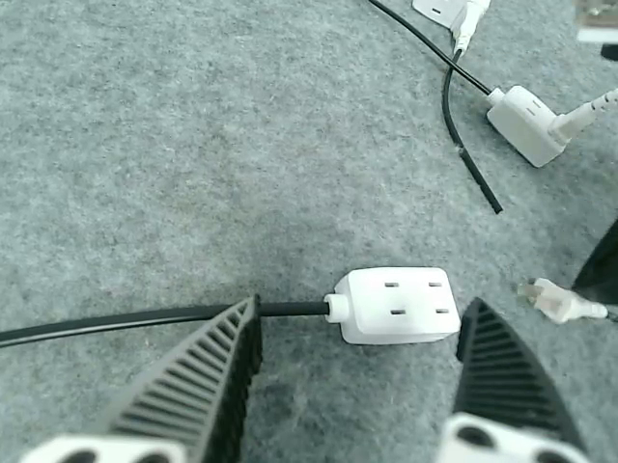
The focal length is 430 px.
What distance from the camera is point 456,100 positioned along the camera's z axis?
0.287m

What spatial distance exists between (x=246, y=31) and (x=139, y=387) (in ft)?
0.751

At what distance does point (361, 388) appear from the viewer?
0.177m

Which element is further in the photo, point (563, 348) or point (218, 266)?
point (563, 348)

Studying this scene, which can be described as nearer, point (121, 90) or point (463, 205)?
point (121, 90)

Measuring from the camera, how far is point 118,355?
156 millimetres

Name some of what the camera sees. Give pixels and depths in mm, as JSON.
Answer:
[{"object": "white outlet socket block", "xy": [396, 307], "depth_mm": 178}]

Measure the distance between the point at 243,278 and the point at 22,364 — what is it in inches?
3.23

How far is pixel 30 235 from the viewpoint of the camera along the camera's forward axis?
16.5cm

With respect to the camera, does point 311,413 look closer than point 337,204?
Yes

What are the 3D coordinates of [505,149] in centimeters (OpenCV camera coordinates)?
(12.7, -5.4, 27.9)

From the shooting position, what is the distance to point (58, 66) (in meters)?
0.205

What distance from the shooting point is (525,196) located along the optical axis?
0.264 meters

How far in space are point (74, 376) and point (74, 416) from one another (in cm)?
1.3

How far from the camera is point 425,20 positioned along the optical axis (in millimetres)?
322

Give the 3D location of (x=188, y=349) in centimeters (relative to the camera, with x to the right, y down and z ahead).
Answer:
(-2.6, 2.6, 9.7)

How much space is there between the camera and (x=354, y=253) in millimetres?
206

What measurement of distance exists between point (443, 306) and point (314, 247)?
62 mm
